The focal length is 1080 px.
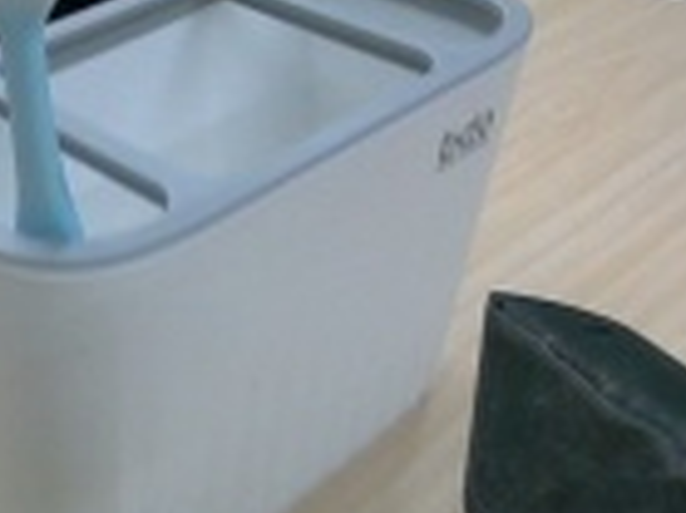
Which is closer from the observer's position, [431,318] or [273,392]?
[273,392]

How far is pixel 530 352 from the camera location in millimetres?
97

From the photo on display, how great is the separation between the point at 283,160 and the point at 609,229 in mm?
224

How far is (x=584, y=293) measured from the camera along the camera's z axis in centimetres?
36.6

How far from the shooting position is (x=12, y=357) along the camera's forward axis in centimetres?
18.1

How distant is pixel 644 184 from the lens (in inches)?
16.67

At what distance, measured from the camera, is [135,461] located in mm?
199

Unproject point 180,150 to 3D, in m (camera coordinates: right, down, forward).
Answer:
(-0.043, -0.028, 0.281)

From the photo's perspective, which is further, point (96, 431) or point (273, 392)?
point (273, 392)

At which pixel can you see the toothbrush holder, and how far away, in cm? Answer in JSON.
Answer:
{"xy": [190, 254], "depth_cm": 18.1}

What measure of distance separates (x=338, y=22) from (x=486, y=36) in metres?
0.034

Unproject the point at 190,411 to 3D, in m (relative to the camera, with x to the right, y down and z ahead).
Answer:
(-0.030, 0.030, 0.206)

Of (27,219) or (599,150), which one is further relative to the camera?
(599,150)

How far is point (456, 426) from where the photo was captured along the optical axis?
1.016 feet

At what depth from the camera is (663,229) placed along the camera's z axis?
1.314 feet

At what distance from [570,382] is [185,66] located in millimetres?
197

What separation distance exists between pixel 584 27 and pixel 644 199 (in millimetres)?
143

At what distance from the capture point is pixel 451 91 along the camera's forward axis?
22.9cm
